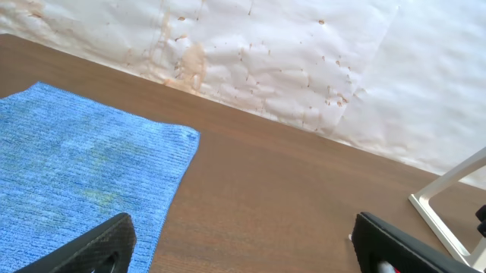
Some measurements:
the cloth located at (76, 174) distance (gripper tips) (m) = 0.278
